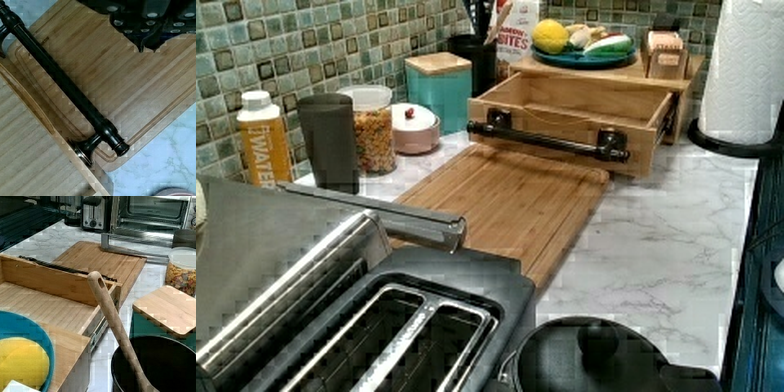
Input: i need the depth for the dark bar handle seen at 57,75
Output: Approximately 0.376 metres.
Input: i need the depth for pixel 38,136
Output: Approximately 0.425 metres.
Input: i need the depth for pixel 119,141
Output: Approximately 0.360 metres.
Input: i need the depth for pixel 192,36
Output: Approximately 0.430 metres.
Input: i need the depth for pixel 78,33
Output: Approximately 0.445 metres.
